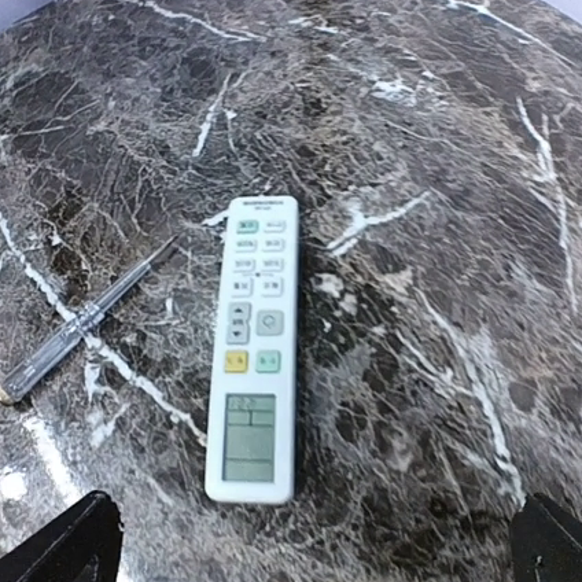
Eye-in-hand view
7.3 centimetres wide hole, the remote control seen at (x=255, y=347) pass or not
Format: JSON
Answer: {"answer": true}
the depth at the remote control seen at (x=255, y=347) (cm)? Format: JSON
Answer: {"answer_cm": 20}
